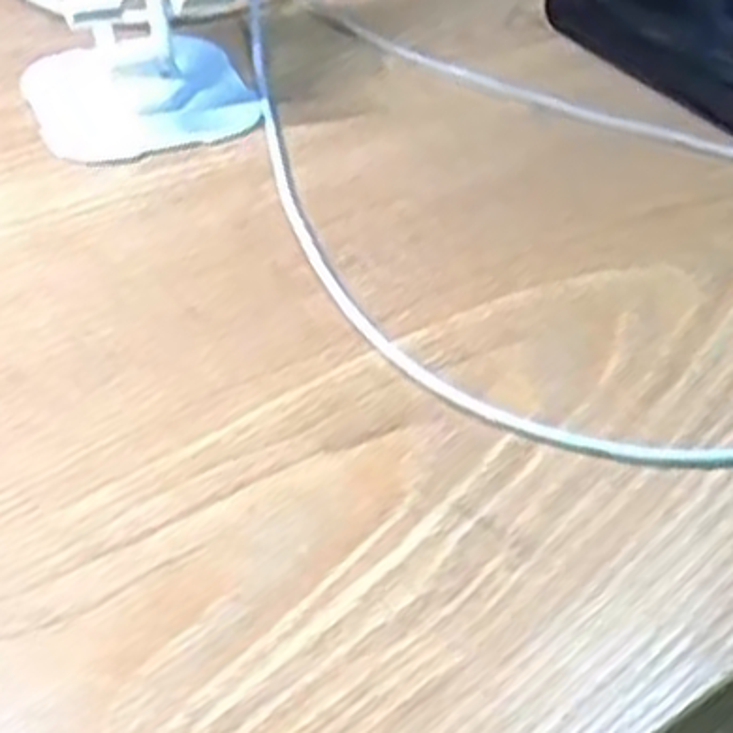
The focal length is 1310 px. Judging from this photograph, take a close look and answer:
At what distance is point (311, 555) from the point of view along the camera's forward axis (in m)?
0.36

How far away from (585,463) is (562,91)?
0.22m

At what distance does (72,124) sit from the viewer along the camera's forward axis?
0.51m

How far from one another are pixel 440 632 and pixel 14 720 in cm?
10.7

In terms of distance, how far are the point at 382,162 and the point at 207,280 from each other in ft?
0.31

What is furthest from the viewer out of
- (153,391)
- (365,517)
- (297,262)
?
(297,262)

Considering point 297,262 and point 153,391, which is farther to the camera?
point 297,262

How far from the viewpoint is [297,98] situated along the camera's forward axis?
0.54 meters

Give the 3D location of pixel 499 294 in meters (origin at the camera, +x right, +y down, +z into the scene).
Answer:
(0.045, -0.025, 0.446)

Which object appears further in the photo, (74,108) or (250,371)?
(74,108)

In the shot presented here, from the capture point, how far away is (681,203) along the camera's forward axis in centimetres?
49.4

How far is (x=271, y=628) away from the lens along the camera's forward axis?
341 mm

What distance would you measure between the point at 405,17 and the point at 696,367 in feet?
0.84

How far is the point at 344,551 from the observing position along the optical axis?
1.179 ft

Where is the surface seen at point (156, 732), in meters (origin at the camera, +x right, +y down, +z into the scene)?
(-0.050, 0.087, 0.317)

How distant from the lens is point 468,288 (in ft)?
1.47

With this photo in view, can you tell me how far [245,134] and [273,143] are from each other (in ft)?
0.04

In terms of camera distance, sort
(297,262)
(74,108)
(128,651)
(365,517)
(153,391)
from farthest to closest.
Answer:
(74,108), (297,262), (153,391), (365,517), (128,651)

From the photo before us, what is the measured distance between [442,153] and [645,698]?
9.71 inches

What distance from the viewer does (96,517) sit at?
365 mm

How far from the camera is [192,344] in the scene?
16.61 inches

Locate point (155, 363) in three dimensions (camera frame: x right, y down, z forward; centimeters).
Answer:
(-6.7, -0.1, 41.5)

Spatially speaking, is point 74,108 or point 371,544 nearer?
point 371,544
